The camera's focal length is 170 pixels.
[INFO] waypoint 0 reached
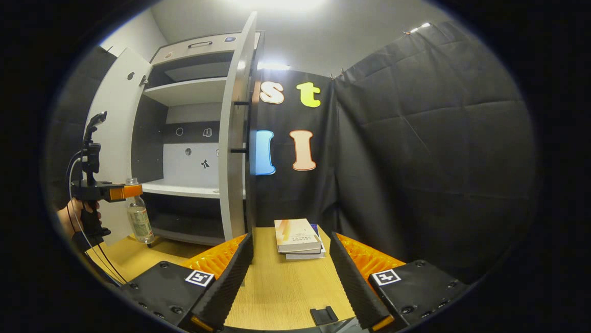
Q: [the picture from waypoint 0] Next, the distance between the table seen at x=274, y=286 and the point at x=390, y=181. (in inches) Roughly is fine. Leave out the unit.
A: 30
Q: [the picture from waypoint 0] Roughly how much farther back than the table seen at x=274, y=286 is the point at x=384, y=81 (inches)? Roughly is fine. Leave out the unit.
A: 13
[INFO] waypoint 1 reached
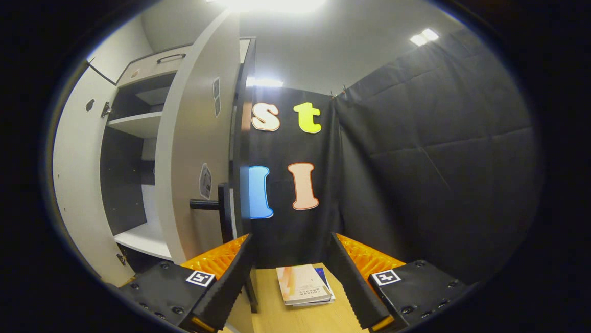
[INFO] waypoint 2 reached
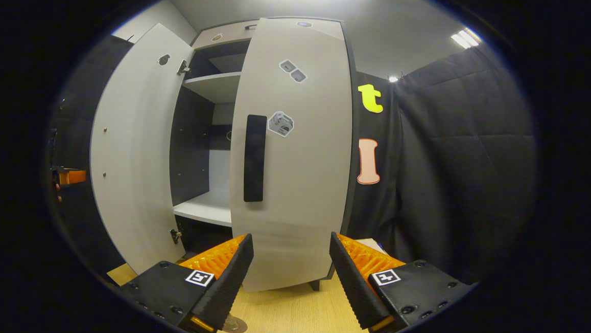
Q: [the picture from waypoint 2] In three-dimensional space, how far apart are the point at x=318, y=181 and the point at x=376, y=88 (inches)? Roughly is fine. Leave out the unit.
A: 45
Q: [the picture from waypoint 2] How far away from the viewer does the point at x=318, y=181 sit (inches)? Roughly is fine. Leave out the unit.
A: 14
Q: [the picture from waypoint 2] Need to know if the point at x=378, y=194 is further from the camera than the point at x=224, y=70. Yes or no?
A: yes
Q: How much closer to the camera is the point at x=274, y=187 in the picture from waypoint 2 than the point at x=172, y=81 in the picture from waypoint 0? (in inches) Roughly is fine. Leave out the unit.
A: 11
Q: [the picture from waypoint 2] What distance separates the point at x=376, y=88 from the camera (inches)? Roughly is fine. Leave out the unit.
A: 40
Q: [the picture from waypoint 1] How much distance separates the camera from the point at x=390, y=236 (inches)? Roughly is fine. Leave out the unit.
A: 26
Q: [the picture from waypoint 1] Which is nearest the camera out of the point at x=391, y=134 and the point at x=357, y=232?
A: point at x=391, y=134
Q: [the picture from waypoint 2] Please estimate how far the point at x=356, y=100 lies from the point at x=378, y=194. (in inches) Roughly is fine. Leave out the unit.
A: 34
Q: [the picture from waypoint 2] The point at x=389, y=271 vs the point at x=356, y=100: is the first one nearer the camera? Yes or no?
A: yes
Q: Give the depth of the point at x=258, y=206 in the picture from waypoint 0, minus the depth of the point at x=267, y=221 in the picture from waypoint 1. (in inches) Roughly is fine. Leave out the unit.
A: 7
